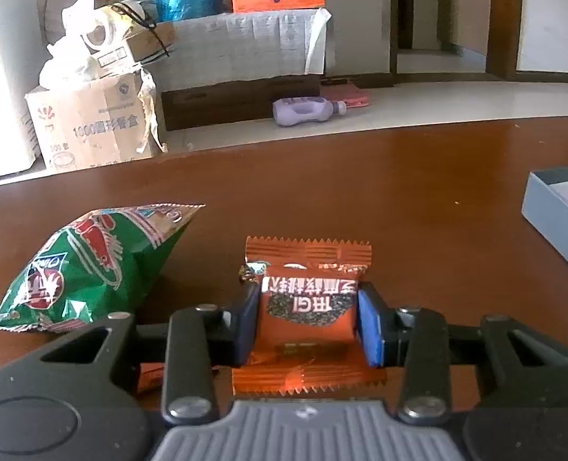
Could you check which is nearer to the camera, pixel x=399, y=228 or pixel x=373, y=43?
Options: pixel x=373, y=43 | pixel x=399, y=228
pixel x=399, y=228
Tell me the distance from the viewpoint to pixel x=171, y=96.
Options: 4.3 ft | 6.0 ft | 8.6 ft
6.0 ft
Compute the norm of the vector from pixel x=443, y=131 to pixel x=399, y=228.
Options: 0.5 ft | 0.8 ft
0.8 ft
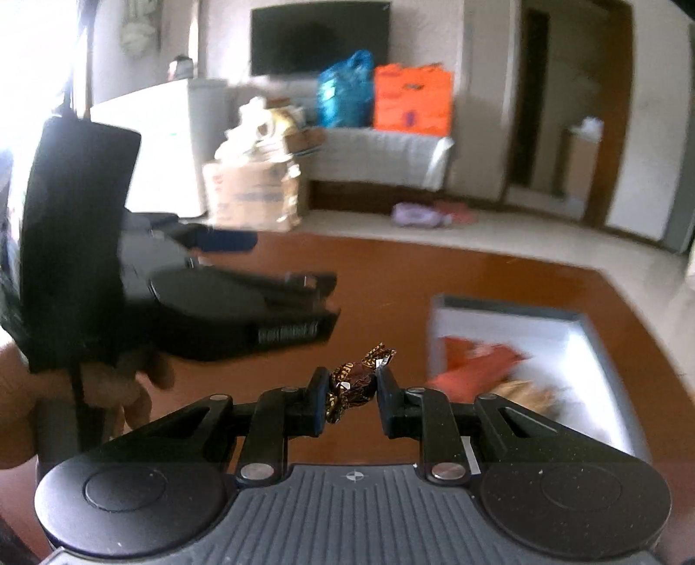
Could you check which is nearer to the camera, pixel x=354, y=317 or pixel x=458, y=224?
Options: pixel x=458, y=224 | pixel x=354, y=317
pixel x=354, y=317
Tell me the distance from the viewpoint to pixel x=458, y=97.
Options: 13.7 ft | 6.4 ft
6.4 ft
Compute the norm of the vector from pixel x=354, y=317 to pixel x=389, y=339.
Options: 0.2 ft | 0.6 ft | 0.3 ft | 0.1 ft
0.2 ft
